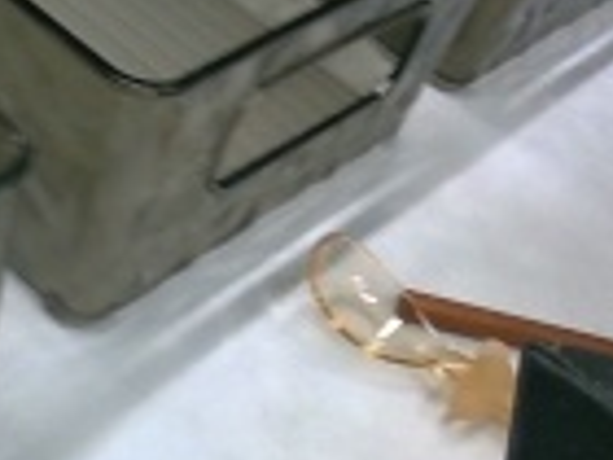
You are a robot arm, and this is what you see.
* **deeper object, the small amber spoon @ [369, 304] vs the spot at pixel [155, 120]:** small amber spoon @ [369, 304]
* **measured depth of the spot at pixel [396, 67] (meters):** 0.287
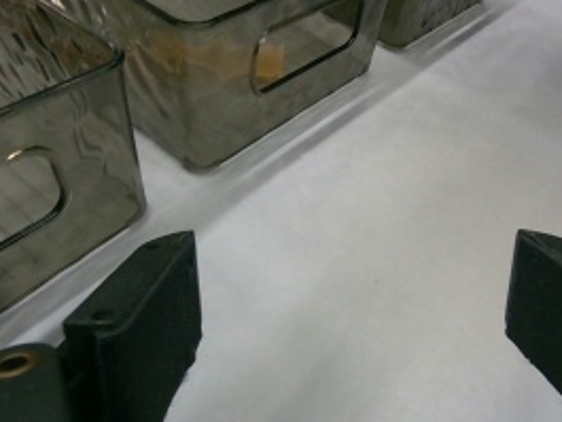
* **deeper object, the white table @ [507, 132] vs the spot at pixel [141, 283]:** white table @ [507, 132]
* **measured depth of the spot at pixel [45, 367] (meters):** 0.063
